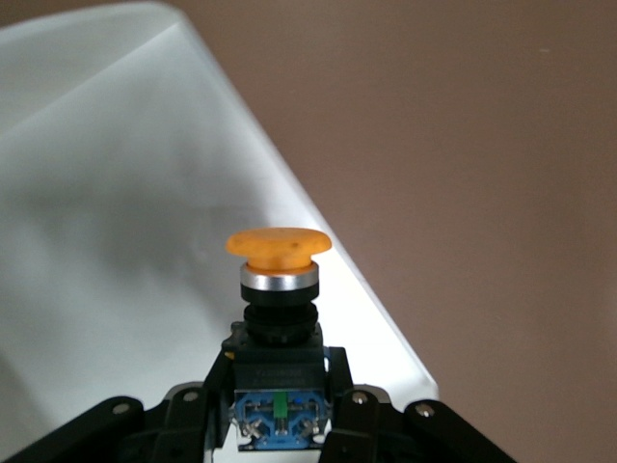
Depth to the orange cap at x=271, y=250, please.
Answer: approx. 13.1 centimeters
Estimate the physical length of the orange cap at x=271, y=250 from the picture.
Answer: approx. 3.7 centimeters
